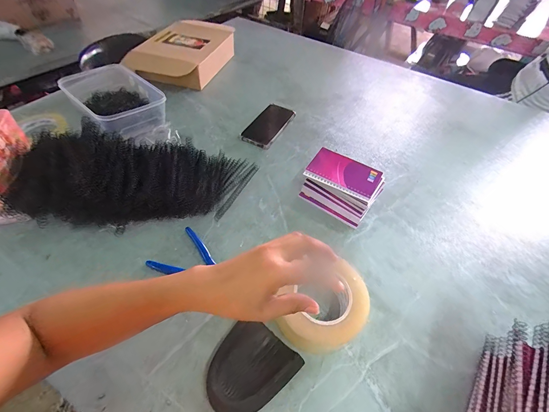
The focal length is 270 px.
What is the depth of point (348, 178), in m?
0.52
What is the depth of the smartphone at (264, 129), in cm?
69.0
